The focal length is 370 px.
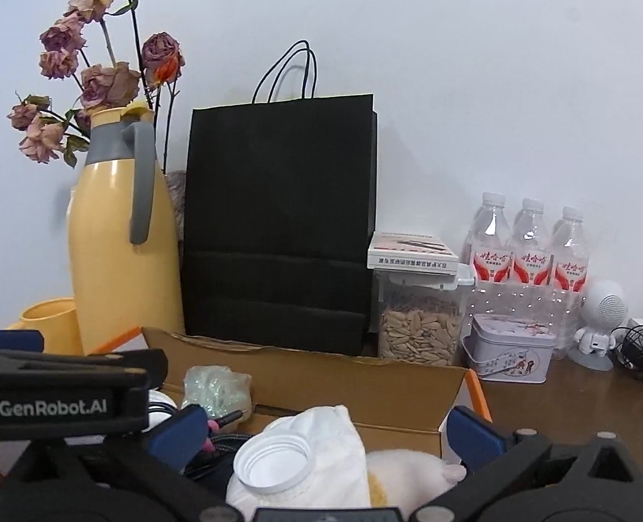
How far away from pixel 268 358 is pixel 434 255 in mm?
199

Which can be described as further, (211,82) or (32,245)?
(32,245)

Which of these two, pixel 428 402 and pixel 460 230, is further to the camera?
pixel 460 230

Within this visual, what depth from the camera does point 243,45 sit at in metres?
0.531

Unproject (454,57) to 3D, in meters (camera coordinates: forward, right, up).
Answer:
(0.469, 0.193, 0.315)

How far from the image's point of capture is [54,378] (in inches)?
2.75

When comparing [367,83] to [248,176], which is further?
[367,83]

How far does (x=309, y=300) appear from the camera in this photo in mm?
455

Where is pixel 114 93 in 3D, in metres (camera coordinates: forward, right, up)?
(0.379, -0.258, 0.222)

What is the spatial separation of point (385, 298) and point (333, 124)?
8.43 inches

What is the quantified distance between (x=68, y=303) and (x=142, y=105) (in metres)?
0.291

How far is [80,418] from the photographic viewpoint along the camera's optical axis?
7.3cm

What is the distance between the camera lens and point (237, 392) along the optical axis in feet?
0.924

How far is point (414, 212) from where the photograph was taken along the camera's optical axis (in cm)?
52.6

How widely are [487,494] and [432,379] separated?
0.244 meters

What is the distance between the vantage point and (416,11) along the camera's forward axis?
0.466 metres

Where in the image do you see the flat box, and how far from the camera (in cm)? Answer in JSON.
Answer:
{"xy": [412, 257], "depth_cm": 37.9}

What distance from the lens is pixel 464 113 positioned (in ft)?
1.584
